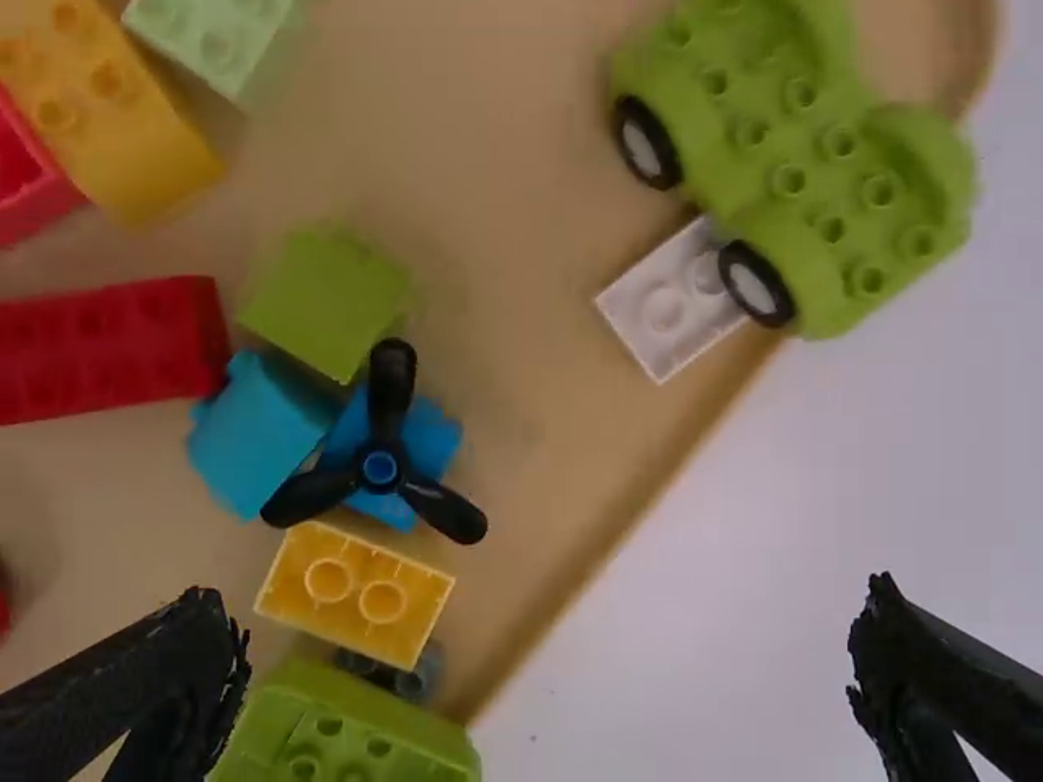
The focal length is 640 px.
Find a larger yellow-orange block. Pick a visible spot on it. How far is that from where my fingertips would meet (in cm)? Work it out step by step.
Where the fingertips would meet: at (538, 628), depth ≈ 9.5 cm
Larger yellow-orange block: at (106, 106), depth ≈ 15.5 cm
Forward = object depth - fingertip depth = 15.5 - 9.5 = 6.0 cm
Right of the fingertips ≈ -10.6 cm
Down from the fingertips ≈ -10.6 cm
Total distance = √(forward² + right² + down²) = √(6.0² + (-10.6)² + (-10.6)²) = 16.1 cm
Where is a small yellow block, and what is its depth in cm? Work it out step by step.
Pixel: (356, 592)
Edge pixels: (275, 561), (434, 626)
Size in pixels = √((434 - 275)² + (626 - 561)²) = 172 px
Actual size ≈ 4.8 cm
Depth = focal length · actual size / size in pixels = 640 · 4.8 / 172 = 17.9 cm
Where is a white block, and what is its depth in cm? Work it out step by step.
Pixel: (668, 303)
Edge pixels: (622, 342), (717, 273)
Size in pixels = √((717 - 622)² + (342 - 273)²) = 117 px
Actual size ≈ 3.5 cm
Depth = focal length · actual size / size in pixels = 640 · 3.5 / 117 = 19.1 cm
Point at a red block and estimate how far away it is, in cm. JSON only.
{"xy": [114, 349], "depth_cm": 16.5}
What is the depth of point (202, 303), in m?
0.172
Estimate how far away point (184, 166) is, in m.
0.168
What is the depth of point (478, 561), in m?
0.204
